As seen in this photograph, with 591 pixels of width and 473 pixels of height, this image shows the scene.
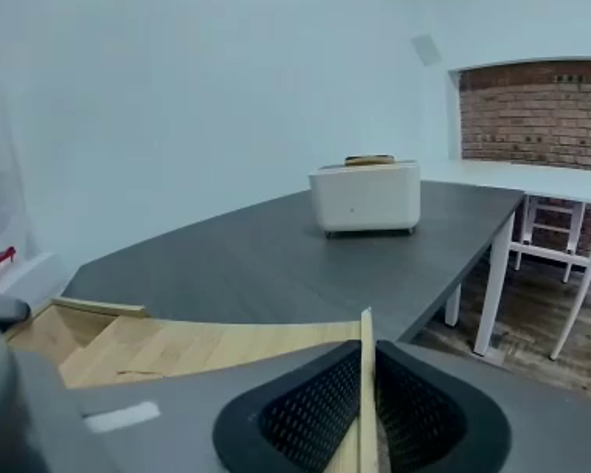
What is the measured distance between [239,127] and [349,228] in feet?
2.059

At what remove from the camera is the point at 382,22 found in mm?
988

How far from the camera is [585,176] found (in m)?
0.510

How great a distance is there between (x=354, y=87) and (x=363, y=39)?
0.957ft

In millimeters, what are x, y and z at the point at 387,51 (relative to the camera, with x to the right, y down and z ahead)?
(442, -1057, 1055)

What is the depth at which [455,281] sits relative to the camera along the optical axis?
244 millimetres

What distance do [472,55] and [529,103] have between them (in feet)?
1.573

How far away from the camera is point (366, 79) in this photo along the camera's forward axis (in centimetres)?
103.7

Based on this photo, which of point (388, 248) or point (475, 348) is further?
point (475, 348)

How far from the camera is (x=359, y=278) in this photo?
0.994ft

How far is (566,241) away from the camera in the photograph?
45.9 cm

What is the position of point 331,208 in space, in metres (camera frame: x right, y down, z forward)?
(0.063, -0.051, 0.423)

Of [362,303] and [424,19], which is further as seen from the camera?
[424,19]

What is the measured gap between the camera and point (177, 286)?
0.407 meters

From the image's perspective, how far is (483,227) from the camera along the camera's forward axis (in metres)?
0.342

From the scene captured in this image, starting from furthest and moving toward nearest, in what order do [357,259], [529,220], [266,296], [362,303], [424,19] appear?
[424,19] → [529,220] → [357,259] → [266,296] → [362,303]

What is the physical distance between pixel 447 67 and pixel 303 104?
108.7 cm

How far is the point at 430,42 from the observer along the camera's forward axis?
104.3 cm

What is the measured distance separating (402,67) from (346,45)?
456 millimetres

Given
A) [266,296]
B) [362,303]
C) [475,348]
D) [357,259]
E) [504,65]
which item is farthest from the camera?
[504,65]

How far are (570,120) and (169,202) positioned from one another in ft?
6.542

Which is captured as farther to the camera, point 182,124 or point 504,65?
point 504,65

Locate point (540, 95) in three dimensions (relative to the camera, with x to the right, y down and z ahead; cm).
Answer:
(136.3, -88.2, 75.7)
